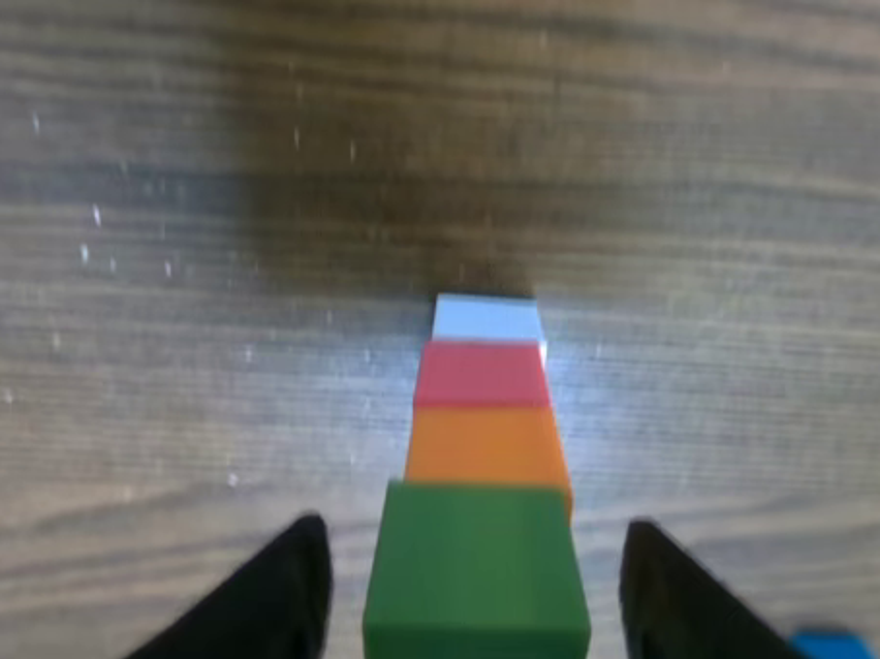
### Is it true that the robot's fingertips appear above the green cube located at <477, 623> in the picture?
Yes

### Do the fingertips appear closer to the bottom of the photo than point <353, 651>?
No

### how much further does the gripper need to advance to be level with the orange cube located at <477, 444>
1.1 cm

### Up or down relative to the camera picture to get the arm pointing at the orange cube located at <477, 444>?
Up

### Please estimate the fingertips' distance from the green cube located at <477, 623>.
2.9 cm

